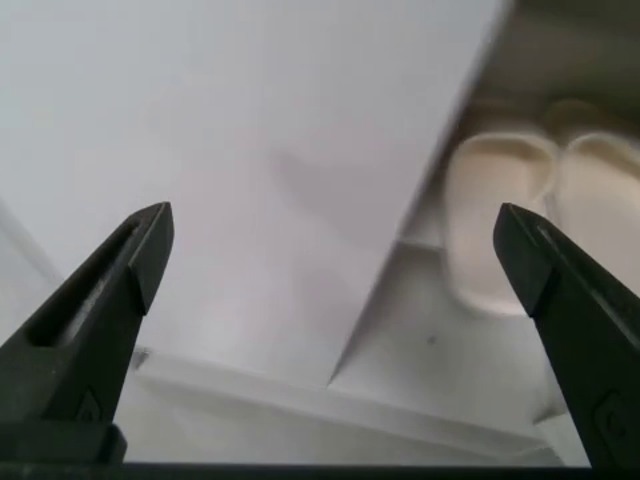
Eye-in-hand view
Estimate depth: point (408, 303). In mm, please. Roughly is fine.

563

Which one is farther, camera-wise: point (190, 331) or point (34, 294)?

point (34, 294)

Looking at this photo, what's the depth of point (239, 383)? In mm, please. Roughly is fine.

620

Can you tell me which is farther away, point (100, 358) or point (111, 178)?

point (111, 178)

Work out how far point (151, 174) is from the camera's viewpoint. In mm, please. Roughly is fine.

234

